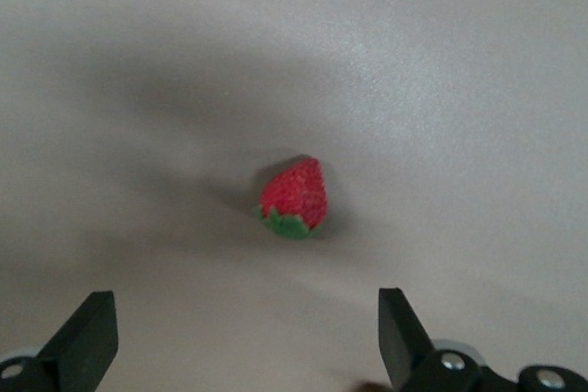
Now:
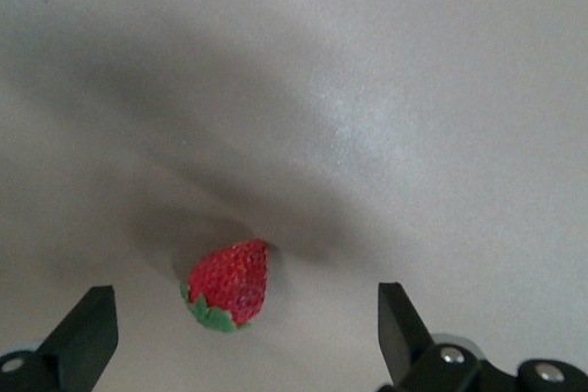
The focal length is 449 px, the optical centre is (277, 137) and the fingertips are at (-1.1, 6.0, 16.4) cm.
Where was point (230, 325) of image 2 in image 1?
[302, 228]
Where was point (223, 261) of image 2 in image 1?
[284, 178]
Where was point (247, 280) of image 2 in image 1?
[308, 188]
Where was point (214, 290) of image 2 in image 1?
[282, 201]
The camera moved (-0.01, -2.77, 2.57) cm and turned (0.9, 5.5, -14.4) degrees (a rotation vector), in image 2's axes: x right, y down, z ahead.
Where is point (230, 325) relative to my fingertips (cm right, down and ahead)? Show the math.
In image 1: (302, 228)
Lens distortion: small
Without the rotation = (302, 228) rotated by (-0.9, -5.5, 14.4) degrees = (235, 233)
Parallax in y = 233 - 325 = -92 px
Pixels from centre = 233 - 137 = 96 px
Depth = (focal length * move down - pixels from centre * move ahead) / parallax = (449 * (-2.77) - 96 * 2.57) / (-92) = (-1243.73 - 246.72) / (-92) = -1490.45 / (-92) = 16.2 cm
Right of the camera = (x - centre x) * depth / focal length = (230 - 277) * 16.2 / 449 = -1.7 cm
Down from the camera = (y - centre y) * depth / focal length = (325 - 137) * 16.2 / 449 = 6.8 cm
From the fingertips = (right, down, depth) - fingertips = (-1.7, 6.8, 16.2) - (-1.1, 6.0, 16.4) = (-0.6, 0.8, -0.2) cm
Would the fingertips close on that exact spot? yes
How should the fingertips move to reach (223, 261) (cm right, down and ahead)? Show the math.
In image 1: (284, 178)
Lens distortion: small
Without the rotation = (284, 178) rotated by (-0.9, -5.5, 14.4) degrees = (230, 180)
Parallax in y = 180 - 261 = -81 px
Pixels from centre = 180 - 137 = 43 px
Depth = (focal length * move down - pixels from centre * move ahead) / parallax = (449 * (-2.77) - 43 * 2.57) / (-81) = (-1243.73 - 110.51) / (-81) = -1354.24 / (-81) = 16.7 cm
Right of the camera = (x - centre x) * depth / focal length = (223 - 277) * 16.7 / 449 = -2.0 cm
Down from the camera = (y - centre y) * depth / focal length = (261 - 137) * 16.7 / 449 = 4.6 cm
From the fingertips = (right, down, depth) - fingertips = (-2.0, 4.6, 16.7) - (-1.1, 6.0, 16.4) = (-0.9, -1.4, 0.3) cm
Would the fingertips close on that exact spot? maybe
